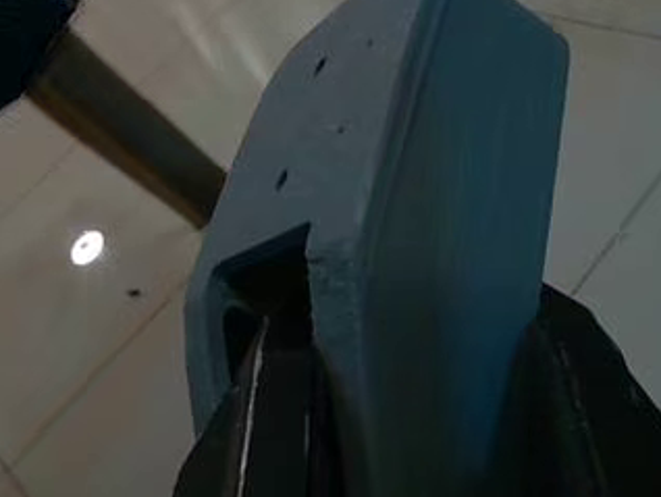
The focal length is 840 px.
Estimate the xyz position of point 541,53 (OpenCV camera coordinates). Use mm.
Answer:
(28, -26, 111)

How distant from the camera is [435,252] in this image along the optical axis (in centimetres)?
8.6

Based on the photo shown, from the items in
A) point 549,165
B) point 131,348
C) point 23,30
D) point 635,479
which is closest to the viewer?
point 635,479

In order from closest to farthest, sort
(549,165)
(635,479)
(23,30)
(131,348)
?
1. (635,479)
2. (549,165)
3. (23,30)
4. (131,348)

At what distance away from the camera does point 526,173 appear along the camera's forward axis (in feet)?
0.324

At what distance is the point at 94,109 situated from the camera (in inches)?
25.93

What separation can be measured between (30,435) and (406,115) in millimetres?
1238

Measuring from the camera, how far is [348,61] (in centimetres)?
11.3

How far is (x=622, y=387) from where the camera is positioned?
0.079 metres

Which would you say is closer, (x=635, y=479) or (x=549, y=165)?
(x=635, y=479)

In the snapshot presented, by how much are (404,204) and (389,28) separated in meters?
0.031

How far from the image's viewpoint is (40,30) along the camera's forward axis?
18.6cm

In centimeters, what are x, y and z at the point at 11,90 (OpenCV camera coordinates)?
(-7.3, -3.6, 19.4)

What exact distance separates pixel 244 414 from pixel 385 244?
0.068ft

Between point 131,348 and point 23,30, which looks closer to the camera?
point 23,30

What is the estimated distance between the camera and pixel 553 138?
106 millimetres

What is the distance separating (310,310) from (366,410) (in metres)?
0.014

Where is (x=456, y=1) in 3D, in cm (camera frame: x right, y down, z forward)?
(1.5, -3.0, 10.2)

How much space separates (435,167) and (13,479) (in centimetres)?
121.9

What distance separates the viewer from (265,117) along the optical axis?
5.85 inches

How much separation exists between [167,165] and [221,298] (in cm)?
64.4

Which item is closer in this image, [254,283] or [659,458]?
[659,458]

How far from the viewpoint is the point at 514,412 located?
0.283 ft
